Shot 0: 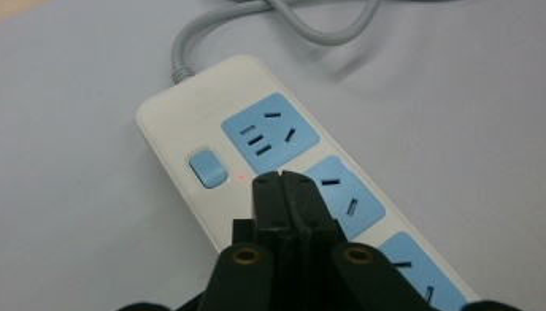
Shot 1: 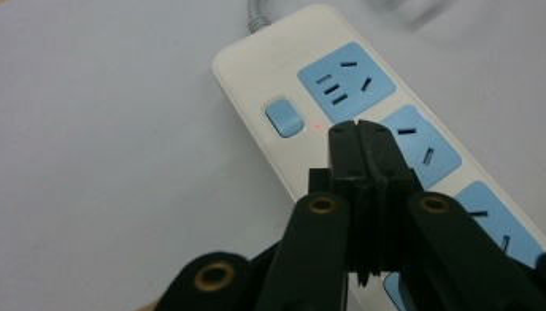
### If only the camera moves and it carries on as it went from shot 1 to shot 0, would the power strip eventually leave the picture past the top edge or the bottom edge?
the bottom edge

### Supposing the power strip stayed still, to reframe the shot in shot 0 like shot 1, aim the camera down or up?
down

